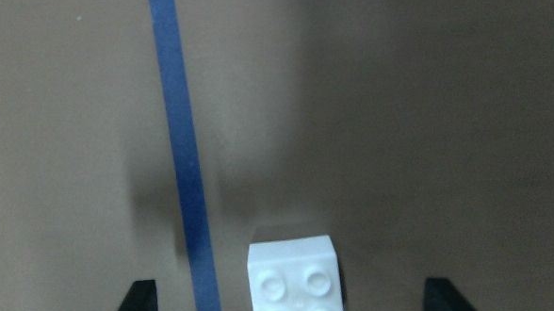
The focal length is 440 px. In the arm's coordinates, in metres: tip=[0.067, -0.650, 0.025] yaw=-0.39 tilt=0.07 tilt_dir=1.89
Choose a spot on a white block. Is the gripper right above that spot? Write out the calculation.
White block: pixel (292, 274)
Where the gripper would land: (292, 280)
Error right in the picture ≈ 0.000 m
Error up in the picture ≈ 0.002 m
Picture right, in the arm's axes = (cos(yaw), sin(yaw)) = (cos(-0.39), sin(-0.39)) = (0.925, -0.380)
Picture up, in the arm's axes = (-sin(yaw), cos(yaw)) = (0.380, 0.925)
Move = error right × picture right + error up × picture up = 0.000 × (0.925, -0.380) + 0.002 × (0.380, 0.925) = (0.001, 0.002) m
Target = tip + move = (0.067, -0.650) + (0.001, 0.002) = (0.068, -0.648) m
Distance to move = √(0.001² + 0.002²) = 0.002 m
Lined up (within 0.02 m)? 0.002 < 0.02, so yes
